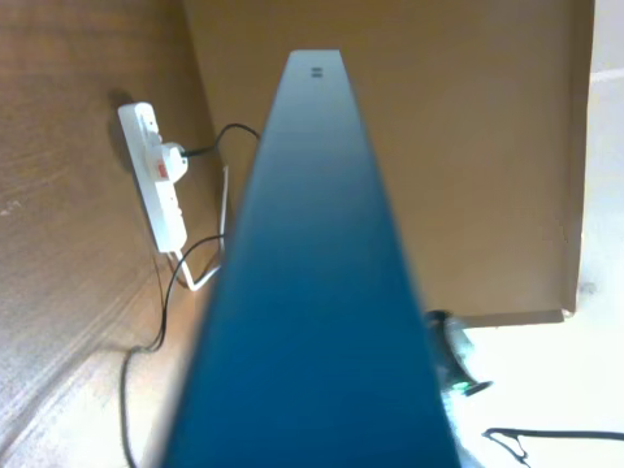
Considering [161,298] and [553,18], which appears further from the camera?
[553,18]

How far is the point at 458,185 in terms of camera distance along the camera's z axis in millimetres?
936

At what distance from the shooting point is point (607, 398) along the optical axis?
3.160 metres

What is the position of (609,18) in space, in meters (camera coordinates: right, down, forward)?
(1.605, -1.161, 2.229)

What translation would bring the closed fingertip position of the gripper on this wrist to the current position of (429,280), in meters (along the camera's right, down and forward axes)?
(0.287, 0.079, 0.930)

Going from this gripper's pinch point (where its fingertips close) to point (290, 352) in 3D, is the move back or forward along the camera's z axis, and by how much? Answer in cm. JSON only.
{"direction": "back", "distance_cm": 4.9}

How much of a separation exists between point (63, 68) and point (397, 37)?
0.628 metres

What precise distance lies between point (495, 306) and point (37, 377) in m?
0.971

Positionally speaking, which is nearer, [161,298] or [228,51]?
[161,298]

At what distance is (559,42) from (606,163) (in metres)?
2.163

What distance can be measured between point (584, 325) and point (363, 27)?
3.021 metres

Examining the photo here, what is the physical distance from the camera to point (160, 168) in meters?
0.552

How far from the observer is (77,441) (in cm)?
39.2

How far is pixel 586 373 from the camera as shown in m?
3.112

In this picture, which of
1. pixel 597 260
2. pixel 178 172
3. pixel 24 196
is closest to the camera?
pixel 24 196

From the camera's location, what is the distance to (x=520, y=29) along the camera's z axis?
2.682ft

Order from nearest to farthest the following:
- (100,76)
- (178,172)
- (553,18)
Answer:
(100,76) < (178,172) < (553,18)

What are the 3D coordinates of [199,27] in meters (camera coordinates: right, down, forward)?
(-0.233, -0.427, 0.876)

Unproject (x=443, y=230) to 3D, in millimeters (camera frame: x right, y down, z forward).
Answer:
(307, -7, 977)

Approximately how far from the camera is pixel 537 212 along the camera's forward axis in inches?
37.04

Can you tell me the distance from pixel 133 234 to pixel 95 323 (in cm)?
13.7

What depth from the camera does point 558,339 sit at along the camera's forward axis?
9.982ft

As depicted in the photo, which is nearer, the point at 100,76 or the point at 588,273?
the point at 100,76

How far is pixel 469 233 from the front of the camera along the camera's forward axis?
3.197ft

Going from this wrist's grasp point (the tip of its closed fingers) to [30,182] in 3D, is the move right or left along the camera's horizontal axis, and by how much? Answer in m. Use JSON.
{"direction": "left", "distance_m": 0.252}

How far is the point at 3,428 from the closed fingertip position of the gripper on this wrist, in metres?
0.340
